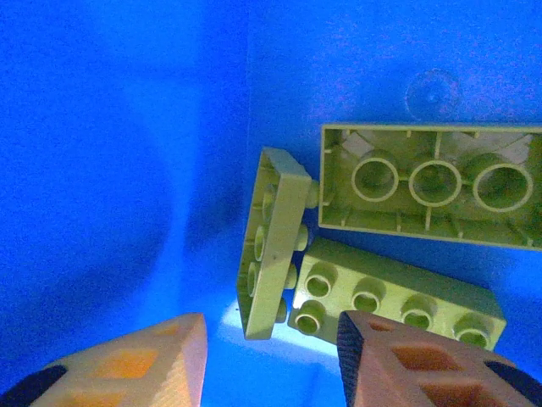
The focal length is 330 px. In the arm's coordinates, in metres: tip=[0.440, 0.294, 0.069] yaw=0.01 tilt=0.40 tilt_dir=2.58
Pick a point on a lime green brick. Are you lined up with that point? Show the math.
Lime green brick: pixel (343, 277)
Spot straight below the gripper: (290, 298)
Gap right in the picture ≈ 0.016 m
Gap up in the picture ≈ 0.007 m
Picture right, in the arm's axes = (cos(yaw), sin(yaw)) = (cos(0.01), sin(0.01)) = (1.000, 0.010)
Picture up, in the arm's axes = (-sin(yaw), cos(yaw)) = (-0.010, 1.000)
Move = gap right × picture right + gap up × picture up = 0.016 × (1.000, 0.010) + 0.007 × (-0.010, 1.000) = (0.016, 0.007) m
Target = tip + move = (0.440, 0.294) + (0.016, 0.007) = (0.456, 0.301) m
Distance to move = √(0.016² + 0.007²) = 0.017 m
Lined up (within 0.02 m)? 0.017 < 0.02, so yes
